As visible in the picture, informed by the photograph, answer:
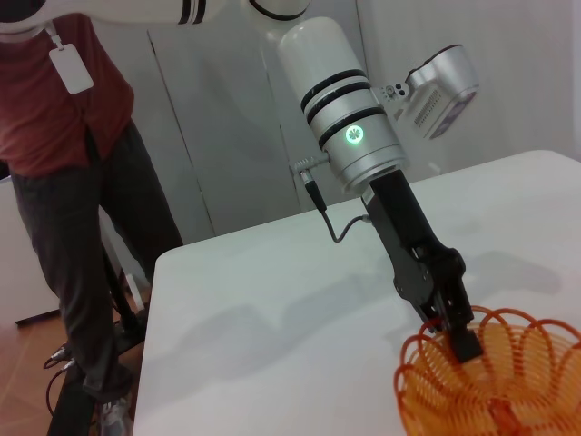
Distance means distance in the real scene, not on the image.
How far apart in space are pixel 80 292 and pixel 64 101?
0.48 m

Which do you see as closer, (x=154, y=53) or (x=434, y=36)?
(x=434, y=36)

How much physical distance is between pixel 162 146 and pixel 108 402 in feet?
2.91

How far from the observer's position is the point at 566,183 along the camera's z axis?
0.72 metres

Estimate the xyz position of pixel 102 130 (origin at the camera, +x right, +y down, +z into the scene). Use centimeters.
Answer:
(-43.9, -20.3, 124.9)

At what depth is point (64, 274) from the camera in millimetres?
1327

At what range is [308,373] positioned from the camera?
1.584 feet

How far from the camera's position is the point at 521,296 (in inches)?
20.70

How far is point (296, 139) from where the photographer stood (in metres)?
2.03

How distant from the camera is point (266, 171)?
2082 mm

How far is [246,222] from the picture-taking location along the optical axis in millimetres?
2161

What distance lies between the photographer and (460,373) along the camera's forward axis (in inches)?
15.56

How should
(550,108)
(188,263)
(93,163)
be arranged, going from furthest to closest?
1. (93,163)
2. (550,108)
3. (188,263)

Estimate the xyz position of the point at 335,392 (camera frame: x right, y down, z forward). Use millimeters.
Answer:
(32, 143, 456)

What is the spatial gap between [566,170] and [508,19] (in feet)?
1.13

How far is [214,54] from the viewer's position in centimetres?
185.9

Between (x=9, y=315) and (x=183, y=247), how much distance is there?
1.86 metres

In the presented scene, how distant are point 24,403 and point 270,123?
1231 mm

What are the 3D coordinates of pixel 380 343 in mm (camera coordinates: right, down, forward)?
(77, 113, 502)

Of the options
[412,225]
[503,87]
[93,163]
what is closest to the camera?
[412,225]

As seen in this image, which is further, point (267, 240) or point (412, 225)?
point (267, 240)

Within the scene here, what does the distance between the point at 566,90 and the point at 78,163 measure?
0.97 m

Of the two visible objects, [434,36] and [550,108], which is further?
[434,36]
